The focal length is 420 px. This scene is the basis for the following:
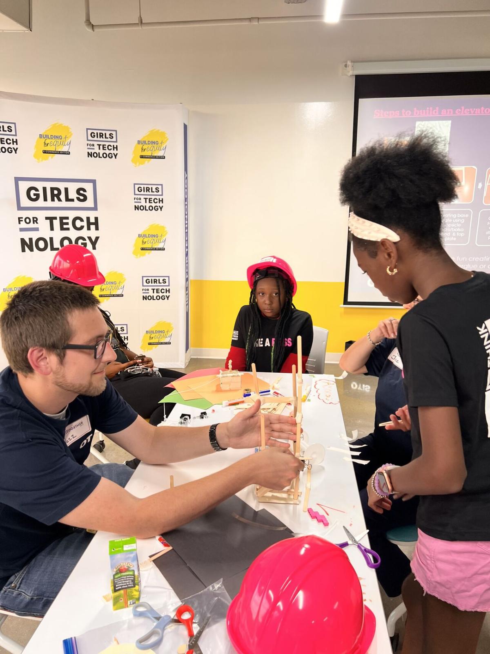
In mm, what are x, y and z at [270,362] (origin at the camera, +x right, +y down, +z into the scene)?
(185, 255, 3008)

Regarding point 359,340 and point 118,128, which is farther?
point 118,128

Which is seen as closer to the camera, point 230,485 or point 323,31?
point 230,485

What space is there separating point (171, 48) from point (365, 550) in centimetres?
558

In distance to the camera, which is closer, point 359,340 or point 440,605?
point 440,605

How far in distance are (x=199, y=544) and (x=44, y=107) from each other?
4.79m

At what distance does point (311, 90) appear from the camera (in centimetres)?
497

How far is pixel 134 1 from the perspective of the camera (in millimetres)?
4797

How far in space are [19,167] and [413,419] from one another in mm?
4794

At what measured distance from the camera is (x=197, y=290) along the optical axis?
5621 millimetres

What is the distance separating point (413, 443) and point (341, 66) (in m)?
4.94

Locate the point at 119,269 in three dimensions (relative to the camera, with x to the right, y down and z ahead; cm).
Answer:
(-146, -67, 493)

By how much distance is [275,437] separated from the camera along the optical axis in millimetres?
1655

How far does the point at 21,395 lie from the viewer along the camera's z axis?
1312 millimetres

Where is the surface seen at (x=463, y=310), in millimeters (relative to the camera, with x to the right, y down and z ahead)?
(543, -40, 1048)

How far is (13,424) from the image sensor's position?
1229mm

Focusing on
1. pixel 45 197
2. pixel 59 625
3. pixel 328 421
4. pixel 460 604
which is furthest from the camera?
pixel 45 197

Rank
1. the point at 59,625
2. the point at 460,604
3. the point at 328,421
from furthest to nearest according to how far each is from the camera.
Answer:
the point at 328,421 > the point at 460,604 > the point at 59,625

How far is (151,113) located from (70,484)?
4.47 meters

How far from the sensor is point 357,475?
208 cm

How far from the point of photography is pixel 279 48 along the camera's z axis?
4.87 metres

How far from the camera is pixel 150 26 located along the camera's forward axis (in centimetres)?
459

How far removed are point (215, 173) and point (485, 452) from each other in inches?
191
